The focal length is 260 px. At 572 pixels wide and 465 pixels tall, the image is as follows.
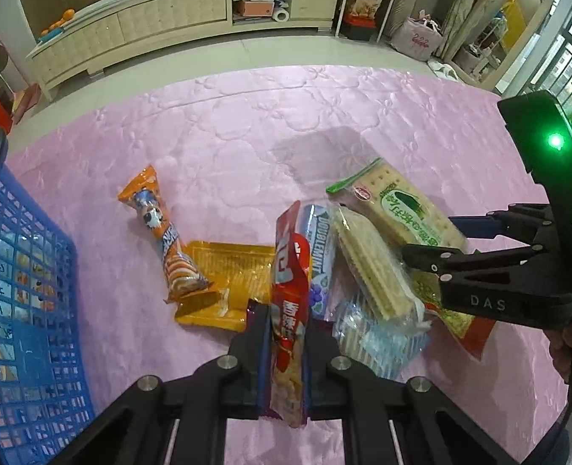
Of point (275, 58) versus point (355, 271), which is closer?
point (355, 271)

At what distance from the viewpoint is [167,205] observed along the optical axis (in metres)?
0.195

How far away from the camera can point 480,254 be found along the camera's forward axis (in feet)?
0.361

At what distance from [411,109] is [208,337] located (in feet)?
1.095

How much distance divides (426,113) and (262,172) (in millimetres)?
239

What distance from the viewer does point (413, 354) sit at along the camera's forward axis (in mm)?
152

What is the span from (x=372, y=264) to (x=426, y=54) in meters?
1.713

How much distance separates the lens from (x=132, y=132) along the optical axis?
0.739 ft

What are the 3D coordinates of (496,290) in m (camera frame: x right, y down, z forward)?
(0.093, 0.024, 0.084)

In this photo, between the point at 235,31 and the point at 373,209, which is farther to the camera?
the point at 235,31

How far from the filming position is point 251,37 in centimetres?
108.4

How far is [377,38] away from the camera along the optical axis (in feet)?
3.898

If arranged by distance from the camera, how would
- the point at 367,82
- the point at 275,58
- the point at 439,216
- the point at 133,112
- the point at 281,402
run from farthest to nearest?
the point at 275,58 > the point at 367,82 > the point at 133,112 > the point at 439,216 > the point at 281,402

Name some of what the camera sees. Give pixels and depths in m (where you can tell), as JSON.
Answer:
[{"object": "red snack packet", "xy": [289, 282], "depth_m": 0.102}, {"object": "orange tube snack", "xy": [164, 235], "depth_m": 0.159}, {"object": "blue plastic basket", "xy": [4, 299]}, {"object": "Doublemint gum pack", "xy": [321, 256], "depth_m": 0.170}, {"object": "cream cabinet", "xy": [177, 15]}, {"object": "yellow packet", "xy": [228, 278], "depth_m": 0.167}]

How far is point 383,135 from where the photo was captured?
0.249 metres

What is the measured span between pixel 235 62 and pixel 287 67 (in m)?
0.914

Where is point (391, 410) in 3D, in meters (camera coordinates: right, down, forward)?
(0.031, 0.052, 0.058)

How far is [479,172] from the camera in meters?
0.250
